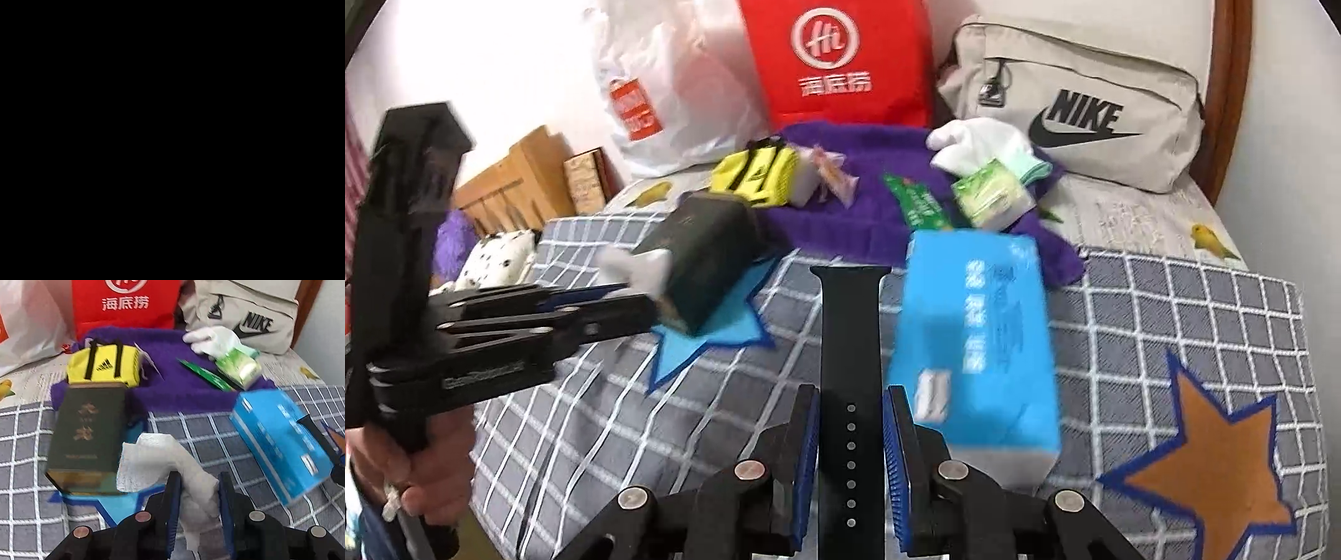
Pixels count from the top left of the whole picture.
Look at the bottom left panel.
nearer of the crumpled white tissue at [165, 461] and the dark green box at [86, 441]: The crumpled white tissue.
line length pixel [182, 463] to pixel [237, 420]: 183 mm.
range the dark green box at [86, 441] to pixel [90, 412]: 37 mm.
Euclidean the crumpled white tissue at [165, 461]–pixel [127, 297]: 373 mm.
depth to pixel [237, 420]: 286 mm.
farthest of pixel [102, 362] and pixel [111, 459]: Pixel [102, 362].
